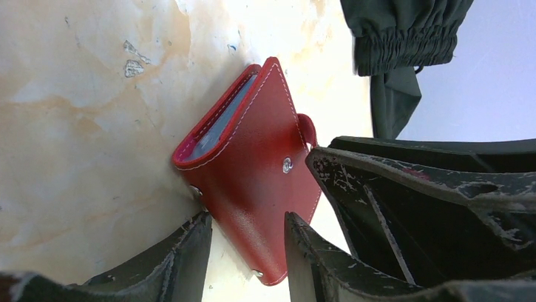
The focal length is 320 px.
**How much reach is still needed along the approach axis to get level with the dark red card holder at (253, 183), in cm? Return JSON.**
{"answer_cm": 1.1}

